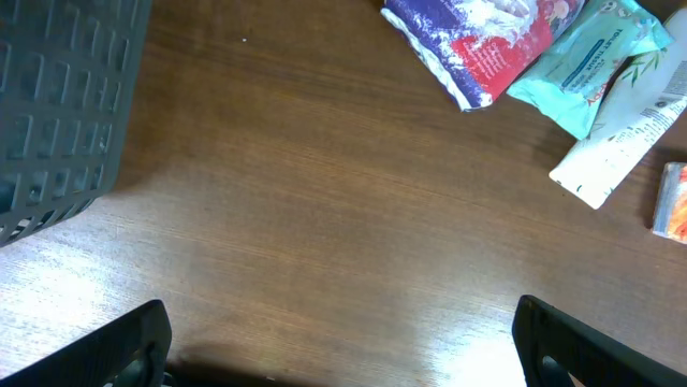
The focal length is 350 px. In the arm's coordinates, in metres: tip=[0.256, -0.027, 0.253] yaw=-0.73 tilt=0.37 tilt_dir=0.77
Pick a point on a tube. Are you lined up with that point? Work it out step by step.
Tube: pixel (645, 103)
Where the gripper would land: (335, 205)
Gap right in the image ≈ 0.283 m
Gap up in the image ≈ 0.101 m
Image right, in the arm's axes = (cos(yaw), sin(yaw)) = (cos(-0.73), sin(-0.73)) = (0.745, -0.667)
Image up, in the arm's axes = (-sin(yaw), cos(yaw)) = (0.667, 0.745)
Move = gap right × image right + gap up × image up = 0.283 × (0.745, -0.667) + 0.101 × (0.667, 0.745) = (0.278, -0.114) m
Goal = tip + move = (0.256, -0.027) + (0.278, -0.114) = (0.534, -0.141) m
Distance to move = √(0.278² + (-0.114)²) = 0.300 m
Lined up (within 0.02 m)? 0.300 ≥ 0.02, so no
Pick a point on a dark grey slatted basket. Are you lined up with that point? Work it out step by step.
Dark grey slatted basket: pixel (70, 41)
Where the gripper would land: (335, 205)
Gap right in the image ≈ -0.179 m
Gap up in the image ≈ 0.120 m
Image right, in the arm's axes = (cos(yaw), sin(yaw)) = (cos(-0.73), sin(-0.73)) = (0.745, -0.667)
Image up, in the arm's axes = (-sin(yaw), cos(yaw)) = (0.667, 0.745)
Move = gap right × image right + gap up × image up = -0.179 × (0.745, -0.667) + 0.120 × (0.667, 0.745) = (-0.053, 0.209) m
Goal = tip + move = (0.256, -0.027) + (-0.053, 0.209) = (0.203, 0.182) m
Distance to move = √((-0.053)² + 0.209²) = 0.216 m
Lined up (within 0.02 m)? 0.216 ≥ 0.02, so no
